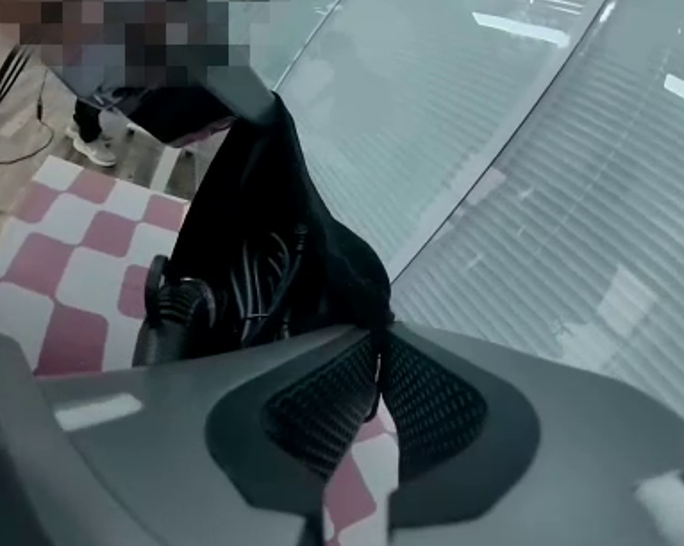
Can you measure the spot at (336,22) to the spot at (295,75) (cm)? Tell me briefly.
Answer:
roughly 29.9 cm
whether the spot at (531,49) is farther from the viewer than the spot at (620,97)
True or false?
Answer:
true
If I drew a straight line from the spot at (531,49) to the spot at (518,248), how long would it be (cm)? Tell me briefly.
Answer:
Around 41.1 cm.
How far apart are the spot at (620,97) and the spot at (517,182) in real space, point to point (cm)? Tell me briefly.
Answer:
Roughly 24.3 cm.
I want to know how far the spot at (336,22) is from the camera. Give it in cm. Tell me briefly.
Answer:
Depth: 81.6 cm.
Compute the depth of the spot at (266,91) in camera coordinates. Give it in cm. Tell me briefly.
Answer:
The spot at (266,91) sits about 15.6 cm away.
